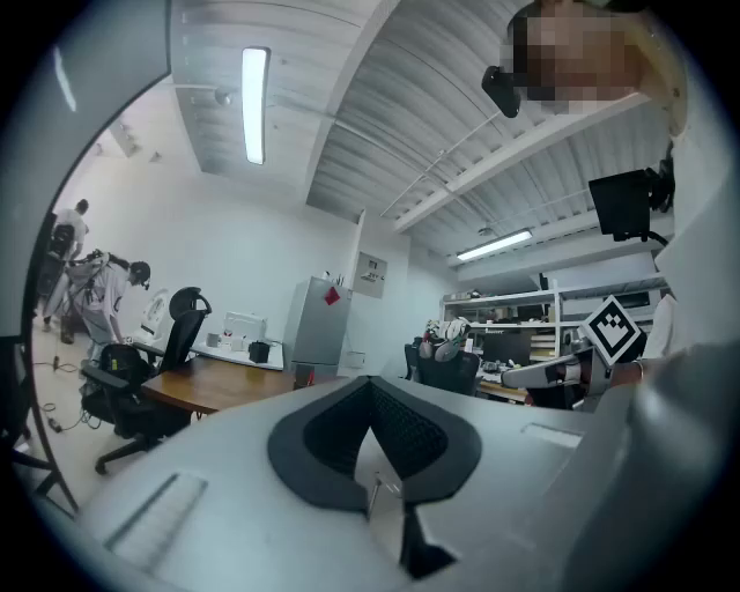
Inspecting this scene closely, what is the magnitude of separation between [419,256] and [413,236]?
39.9 cm

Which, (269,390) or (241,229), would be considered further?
(241,229)

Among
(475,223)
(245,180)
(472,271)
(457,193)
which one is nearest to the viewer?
(457,193)

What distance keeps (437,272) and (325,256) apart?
2.35 meters

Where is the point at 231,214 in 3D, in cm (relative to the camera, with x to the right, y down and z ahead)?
(-181.4, -103.7, 183.8)

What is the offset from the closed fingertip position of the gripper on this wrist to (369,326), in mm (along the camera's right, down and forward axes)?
(-9, 422, 2313)

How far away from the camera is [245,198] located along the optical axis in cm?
193.9

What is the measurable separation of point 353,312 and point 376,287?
0.53 m

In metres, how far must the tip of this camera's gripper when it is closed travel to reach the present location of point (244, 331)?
1.46

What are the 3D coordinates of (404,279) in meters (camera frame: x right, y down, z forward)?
(0.570, -0.226, 2.834)

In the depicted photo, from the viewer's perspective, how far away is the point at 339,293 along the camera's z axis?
1.88 m

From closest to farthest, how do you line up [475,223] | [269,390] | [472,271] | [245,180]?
[269,390], [245,180], [475,223], [472,271]

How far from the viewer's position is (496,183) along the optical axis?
1649 millimetres

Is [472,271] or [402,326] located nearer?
[402,326]

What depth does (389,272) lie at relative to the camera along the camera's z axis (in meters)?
2.69

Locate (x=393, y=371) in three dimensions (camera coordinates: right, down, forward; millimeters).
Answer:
(374, 1222, 2551)

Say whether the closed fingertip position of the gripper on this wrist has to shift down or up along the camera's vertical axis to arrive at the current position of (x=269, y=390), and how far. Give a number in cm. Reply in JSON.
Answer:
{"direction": "down", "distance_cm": 39.4}

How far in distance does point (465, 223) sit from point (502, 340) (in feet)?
6.21

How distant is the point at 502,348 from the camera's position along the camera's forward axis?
188.1cm

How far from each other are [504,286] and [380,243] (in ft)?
10.44

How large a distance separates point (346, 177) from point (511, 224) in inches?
103.43

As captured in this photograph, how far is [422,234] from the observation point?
10.175ft

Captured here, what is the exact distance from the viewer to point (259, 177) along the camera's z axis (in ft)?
6.68

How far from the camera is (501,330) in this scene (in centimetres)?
224.0

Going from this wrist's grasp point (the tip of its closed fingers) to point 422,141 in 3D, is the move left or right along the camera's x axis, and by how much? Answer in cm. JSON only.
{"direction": "right", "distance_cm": 54.0}

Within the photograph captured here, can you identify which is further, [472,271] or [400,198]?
[472,271]

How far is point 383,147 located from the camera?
4.444 feet
